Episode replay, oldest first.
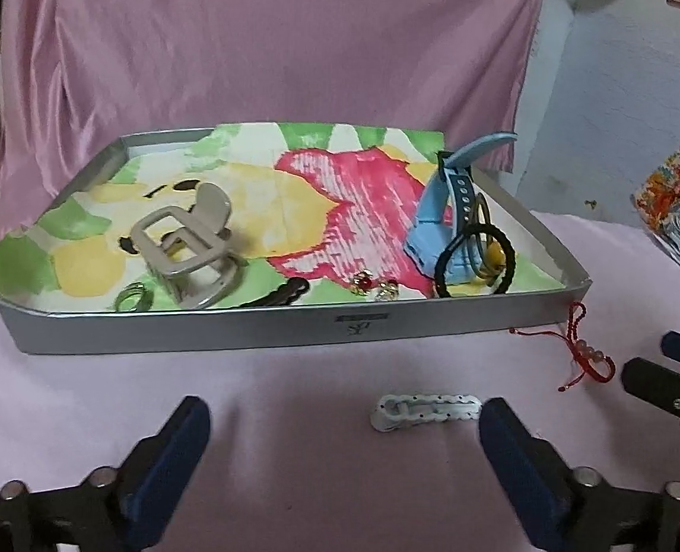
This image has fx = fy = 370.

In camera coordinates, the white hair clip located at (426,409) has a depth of 149 mm.
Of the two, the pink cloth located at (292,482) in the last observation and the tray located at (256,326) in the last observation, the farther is the tray.
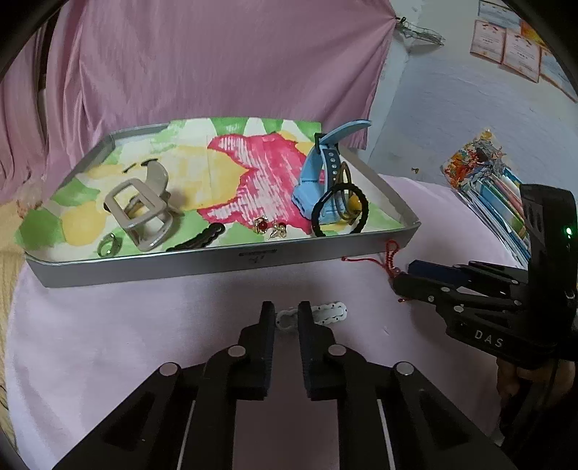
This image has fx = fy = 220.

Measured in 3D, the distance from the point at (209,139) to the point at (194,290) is 232 mm.
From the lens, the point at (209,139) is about 270 mm away.
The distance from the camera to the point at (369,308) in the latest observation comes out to 155 mm.
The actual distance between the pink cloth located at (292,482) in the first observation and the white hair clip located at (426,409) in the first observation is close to 66 mm.
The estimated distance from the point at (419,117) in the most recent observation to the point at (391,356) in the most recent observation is 1323 mm.
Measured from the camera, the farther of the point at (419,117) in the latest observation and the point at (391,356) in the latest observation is the point at (419,117) in the latest observation.
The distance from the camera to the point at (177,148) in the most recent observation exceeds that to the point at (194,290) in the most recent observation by 116 mm.
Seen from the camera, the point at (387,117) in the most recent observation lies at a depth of 1111 mm.
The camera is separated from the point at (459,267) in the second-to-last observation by 212 mm.
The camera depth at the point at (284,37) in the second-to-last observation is 772 mm.
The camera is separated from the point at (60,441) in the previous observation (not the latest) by 108 mm.
